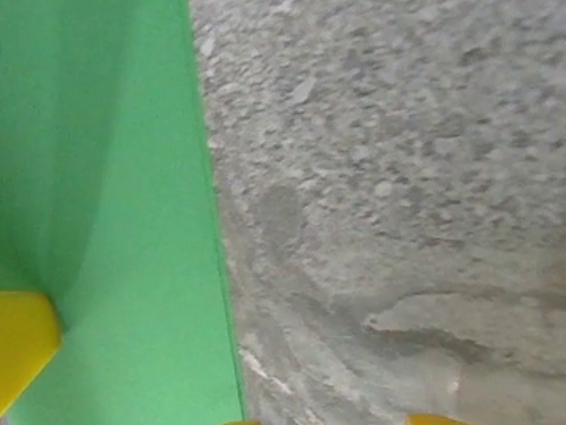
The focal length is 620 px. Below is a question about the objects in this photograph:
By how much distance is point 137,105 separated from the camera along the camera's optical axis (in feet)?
0.41

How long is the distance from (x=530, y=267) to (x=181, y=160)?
7.1cm

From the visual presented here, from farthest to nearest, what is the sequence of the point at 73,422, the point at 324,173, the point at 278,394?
the point at 73,422 > the point at 278,394 > the point at 324,173

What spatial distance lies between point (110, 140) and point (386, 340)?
7.3cm

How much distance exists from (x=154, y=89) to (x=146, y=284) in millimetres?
45

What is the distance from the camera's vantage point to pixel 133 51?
122mm

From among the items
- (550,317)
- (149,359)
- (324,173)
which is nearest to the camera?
(550,317)

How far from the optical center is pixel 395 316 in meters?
0.10

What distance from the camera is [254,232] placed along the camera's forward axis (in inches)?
4.57

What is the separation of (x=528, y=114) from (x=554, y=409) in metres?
0.04

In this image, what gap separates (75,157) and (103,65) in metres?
0.03

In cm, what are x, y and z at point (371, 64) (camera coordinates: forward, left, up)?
(8.8, -1.3, 2.1)

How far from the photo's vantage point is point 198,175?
122mm

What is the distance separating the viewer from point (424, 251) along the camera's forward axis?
9.1cm

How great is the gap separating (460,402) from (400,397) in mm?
12

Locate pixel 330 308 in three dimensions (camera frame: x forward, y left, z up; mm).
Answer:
(108, -8, -17)

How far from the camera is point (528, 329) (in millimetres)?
83

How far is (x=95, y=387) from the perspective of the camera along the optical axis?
16.7cm

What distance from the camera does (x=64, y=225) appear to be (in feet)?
0.51

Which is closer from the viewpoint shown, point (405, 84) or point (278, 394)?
point (405, 84)

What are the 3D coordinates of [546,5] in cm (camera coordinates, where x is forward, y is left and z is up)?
(7.0, -3.1, 2.4)

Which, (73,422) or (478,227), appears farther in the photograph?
(73,422)
